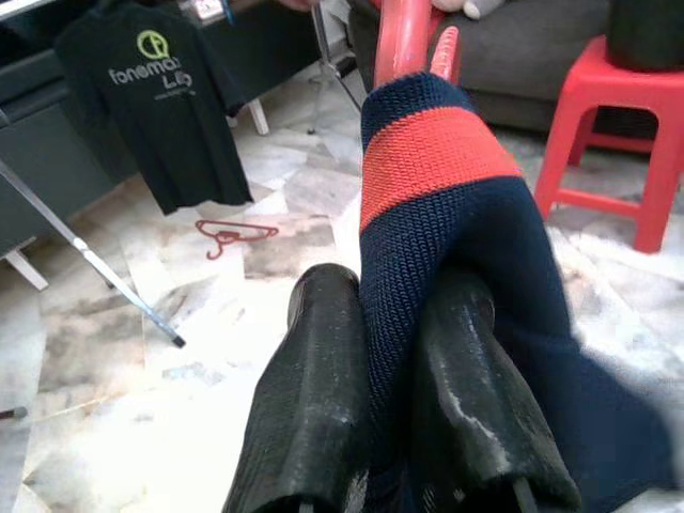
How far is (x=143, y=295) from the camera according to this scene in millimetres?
1361

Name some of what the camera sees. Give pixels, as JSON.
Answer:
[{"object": "black t-shirt", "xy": [160, 107]}]

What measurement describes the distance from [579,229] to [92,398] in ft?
4.603

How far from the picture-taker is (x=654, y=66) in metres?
0.938

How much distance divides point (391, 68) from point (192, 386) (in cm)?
113.3

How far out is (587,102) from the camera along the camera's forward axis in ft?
3.348

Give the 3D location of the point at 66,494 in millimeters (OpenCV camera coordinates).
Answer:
(-617, 533, 949)

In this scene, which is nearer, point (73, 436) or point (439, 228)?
point (439, 228)

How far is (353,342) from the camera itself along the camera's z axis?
0.207ft

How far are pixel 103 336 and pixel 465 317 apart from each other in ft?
4.702

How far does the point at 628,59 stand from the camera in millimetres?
965

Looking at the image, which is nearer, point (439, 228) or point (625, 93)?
point (439, 228)

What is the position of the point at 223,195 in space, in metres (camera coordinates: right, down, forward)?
(-0.372, -0.181, 1.323)

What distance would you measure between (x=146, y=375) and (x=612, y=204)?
130.1cm

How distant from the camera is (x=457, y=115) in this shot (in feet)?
0.257

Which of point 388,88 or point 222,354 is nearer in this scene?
point 388,88

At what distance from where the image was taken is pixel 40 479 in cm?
98.5

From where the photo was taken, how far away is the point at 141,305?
113.4cm
